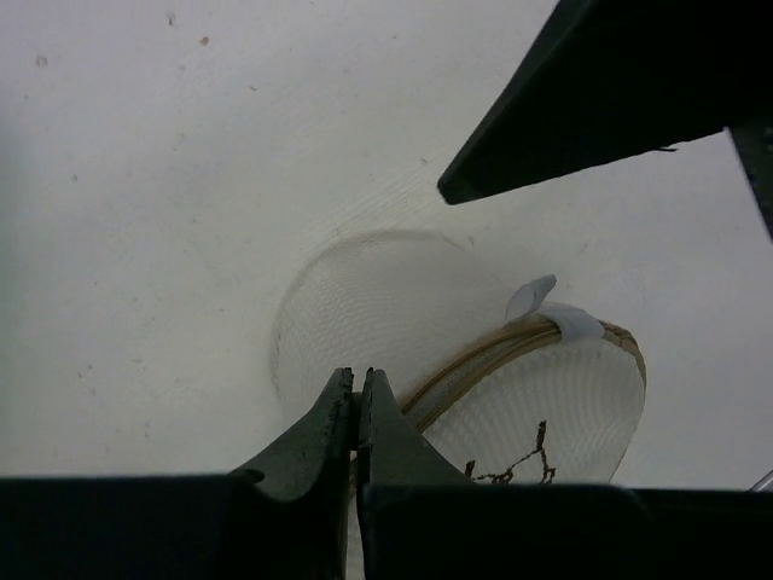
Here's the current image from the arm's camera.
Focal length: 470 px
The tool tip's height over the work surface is 7.0 inches.
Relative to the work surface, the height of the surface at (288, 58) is 0.0 inches.
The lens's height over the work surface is 12.8 inches.
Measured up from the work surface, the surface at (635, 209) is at 0.0 inches.
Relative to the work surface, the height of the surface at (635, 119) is 8.6 inches.
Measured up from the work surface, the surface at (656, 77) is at 9.0 inches.
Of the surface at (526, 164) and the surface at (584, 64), the surface at (526, 164) is lower.
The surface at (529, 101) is 8.7 inches above the work surface.
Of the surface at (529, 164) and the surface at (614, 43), the surface at (529, 164) is lower.
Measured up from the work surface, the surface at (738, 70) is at 9.2 inches.
